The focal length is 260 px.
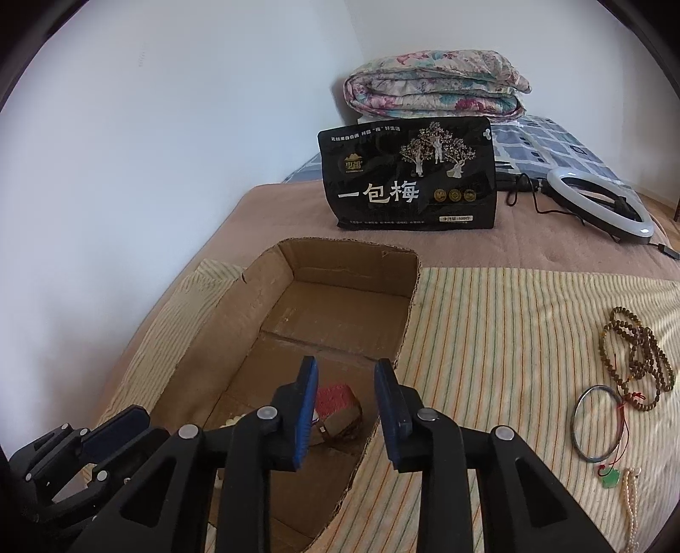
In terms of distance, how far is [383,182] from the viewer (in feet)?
1.07

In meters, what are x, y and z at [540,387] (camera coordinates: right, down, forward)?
(0.167, 0.077, 0.163)

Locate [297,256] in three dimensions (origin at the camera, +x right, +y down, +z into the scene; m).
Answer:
(-0.050, -0.045, 0.293)

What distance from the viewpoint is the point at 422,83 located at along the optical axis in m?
0.72

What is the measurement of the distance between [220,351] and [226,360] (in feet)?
0.04

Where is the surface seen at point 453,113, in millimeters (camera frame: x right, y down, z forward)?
(435, -709, 768)

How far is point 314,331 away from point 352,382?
0.07 m

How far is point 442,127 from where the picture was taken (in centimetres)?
25.8

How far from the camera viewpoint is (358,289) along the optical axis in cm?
28.3

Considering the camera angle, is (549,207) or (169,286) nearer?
(549,207)

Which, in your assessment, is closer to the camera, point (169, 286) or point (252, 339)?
point (252, 339)

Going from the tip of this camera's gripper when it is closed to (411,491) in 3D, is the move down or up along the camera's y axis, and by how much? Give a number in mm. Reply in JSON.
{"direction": "down", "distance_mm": 104}

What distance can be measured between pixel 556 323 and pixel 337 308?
231 mm

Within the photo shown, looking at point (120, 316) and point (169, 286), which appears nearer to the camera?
point (120, 316)

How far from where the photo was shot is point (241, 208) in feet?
1.75

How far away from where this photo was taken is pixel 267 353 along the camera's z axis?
0.26 m

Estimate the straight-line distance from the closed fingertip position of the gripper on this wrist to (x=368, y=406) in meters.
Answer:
0.09

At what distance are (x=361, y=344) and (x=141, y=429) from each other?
7.65 inches

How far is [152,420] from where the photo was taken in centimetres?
16.4

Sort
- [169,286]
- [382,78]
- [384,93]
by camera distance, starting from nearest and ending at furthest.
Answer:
[169,286], [382,78], [384,93]

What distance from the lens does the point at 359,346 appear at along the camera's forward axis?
0.24 m

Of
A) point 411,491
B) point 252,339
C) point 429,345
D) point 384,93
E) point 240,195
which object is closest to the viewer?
point 411,491

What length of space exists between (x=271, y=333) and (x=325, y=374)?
3.23 inches

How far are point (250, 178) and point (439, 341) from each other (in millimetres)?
585

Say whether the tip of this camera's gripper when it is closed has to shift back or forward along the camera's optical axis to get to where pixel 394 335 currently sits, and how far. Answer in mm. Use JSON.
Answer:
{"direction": "forward", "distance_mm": 105}

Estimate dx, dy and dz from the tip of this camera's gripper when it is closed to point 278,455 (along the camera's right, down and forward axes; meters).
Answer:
(-0.019, 0.009, -0.066)

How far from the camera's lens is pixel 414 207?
1.074 ft
